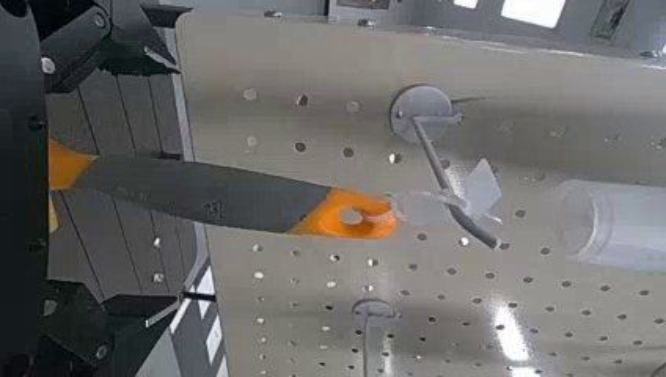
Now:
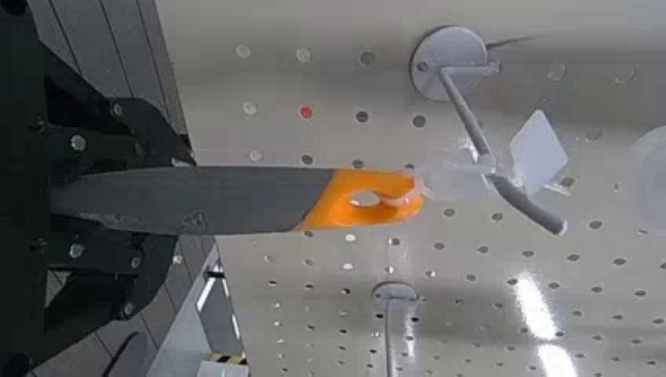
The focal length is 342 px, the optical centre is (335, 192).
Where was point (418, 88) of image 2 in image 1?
[396, 132]
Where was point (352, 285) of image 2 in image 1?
[334, 302]
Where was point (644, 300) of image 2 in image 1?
[590, 319]
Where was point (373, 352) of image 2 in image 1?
[351, 368]
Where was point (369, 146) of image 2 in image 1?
[354, 178]
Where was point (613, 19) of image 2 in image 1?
[547, 88]
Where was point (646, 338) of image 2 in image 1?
[594, 355]
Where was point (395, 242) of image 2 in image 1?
[374, 263]
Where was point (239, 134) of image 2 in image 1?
[240, 162]
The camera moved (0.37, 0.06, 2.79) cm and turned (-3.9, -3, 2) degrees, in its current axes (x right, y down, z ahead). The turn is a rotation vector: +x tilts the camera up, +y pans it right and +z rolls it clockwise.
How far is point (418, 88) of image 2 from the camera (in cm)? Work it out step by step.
Same point in image 1: (396, 132)
Lens distortion: small
Corrected for the turn = (396, 132) rotated by (3.9, 3, -2) degrees = (413, 104)
Parallax in y = 104 - 88 = 16 px
Pixels from centre = 104 - 192 = -88 px
Depth = (focal length × move down - pixels from centre × move ahead) / parallax = (342 × 0.06 - (-88) × 2.79) / 16 = (20.52 - (-245.52)) / 16 = 266.04 / 16 = 16.6 cm
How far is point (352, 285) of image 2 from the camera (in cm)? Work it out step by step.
Same point in image 1: (334, 302)
Lens distortion: small
Corrected for the turn = (334, 302) rotated by (3.9, 3, -2) degrees = (355, 277)
Parallax in y = 277 - 285 = -8 px, too small to triangulate
Depth ≈ 25.8 cm
